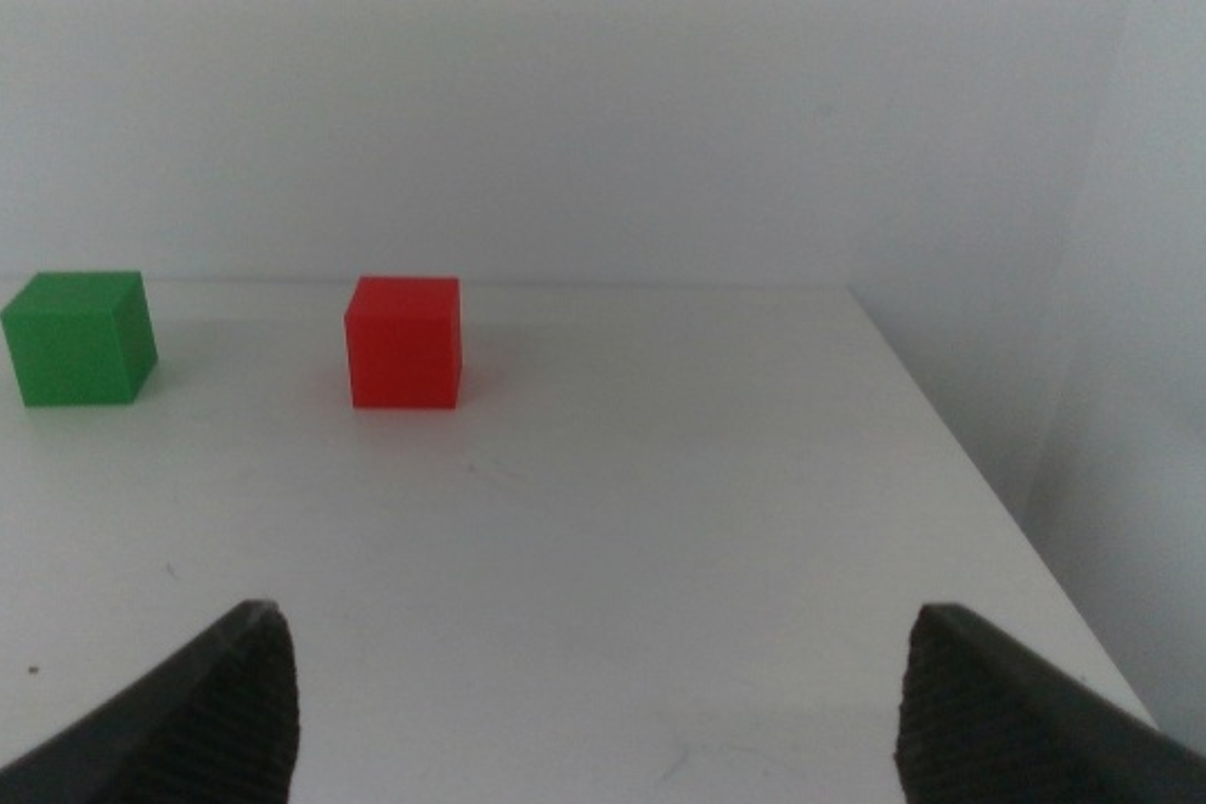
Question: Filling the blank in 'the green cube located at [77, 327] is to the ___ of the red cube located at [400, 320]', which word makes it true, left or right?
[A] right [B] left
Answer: [B]

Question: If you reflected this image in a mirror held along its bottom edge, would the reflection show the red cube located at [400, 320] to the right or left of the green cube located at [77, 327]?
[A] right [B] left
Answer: [A]

